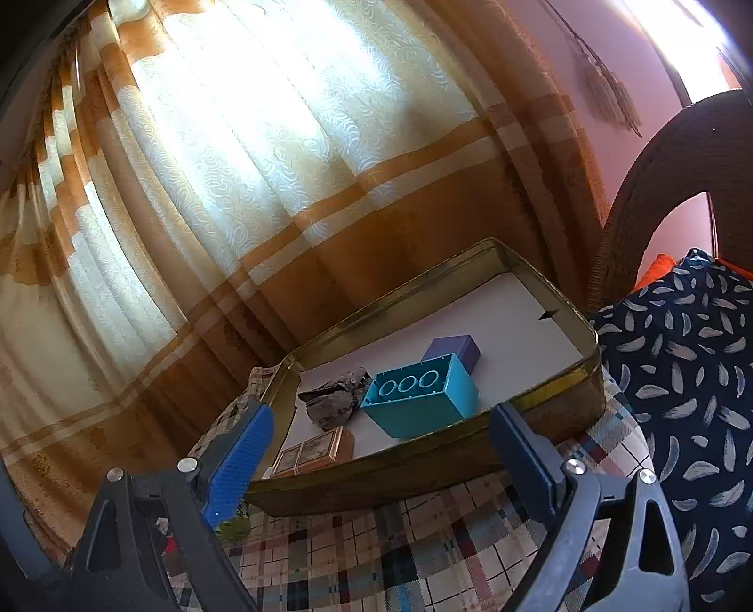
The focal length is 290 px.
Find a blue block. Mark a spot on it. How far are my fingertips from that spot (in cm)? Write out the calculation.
Where the fingertips would meet: at (382, 404), depth ≈ 12.9 cm
Blue block: at (419, 398), depth ≈ 15.7 cm
Ahead = object depth - fingertip depth = 15.7 - 12.9 = 2.8 cm
Right of the fingertips ≈ 2.1 cm
Down from the fingertips ≈ 0.4 cm
Total distance = √(ahead² + right² + down²) = √(2.8² + 2.1² + 0.4²) = 3.5 cm
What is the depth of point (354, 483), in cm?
15.3
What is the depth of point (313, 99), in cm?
34.6
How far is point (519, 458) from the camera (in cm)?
7.9
